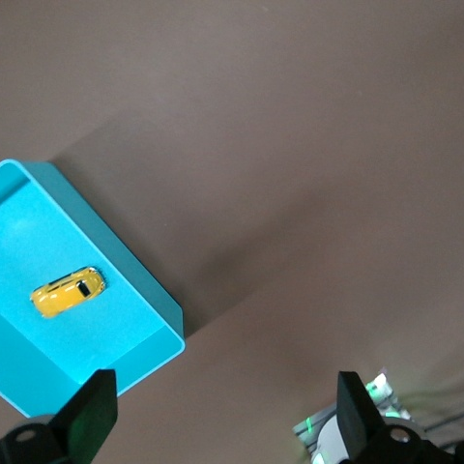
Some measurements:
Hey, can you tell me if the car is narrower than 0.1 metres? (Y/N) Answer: Y
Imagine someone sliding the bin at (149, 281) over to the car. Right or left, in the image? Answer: left
